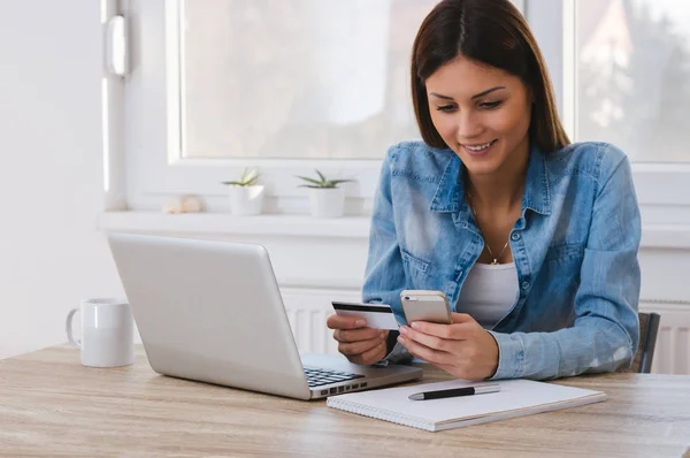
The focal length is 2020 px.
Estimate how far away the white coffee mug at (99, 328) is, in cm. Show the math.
Opposite edges: (99, 298), (99, 367)
Real size parallel to the image plane ~ 11.5 cm
Size in pixels = 367 - 298 = 69 px
Depth = focal length * real size / size in pixels = 2020 * 11.5 / 69 = 336.7 cm
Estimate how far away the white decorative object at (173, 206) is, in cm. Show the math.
Opposite edges: (162, 206), (182, 206)
Real size parallel to the image plane ~ 4.5 cm
Size in pixels = 182 - 162 = 20 px
Depth = focal length * real size / size in pixels = 2020 * 4.5 / 20 = 454.5 cm
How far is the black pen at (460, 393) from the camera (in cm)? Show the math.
Opposite edges: (408, 398), (500, 386)
Real size parallel to the image plane ~ 14.1 cm
Size in pixels = sqrt((500 - 408)**2 + (398 - 386)**2) = 93 px
Depth = focal length * real size / size in pixels = 2020 * 14.1 / 93 = 306.3 cm
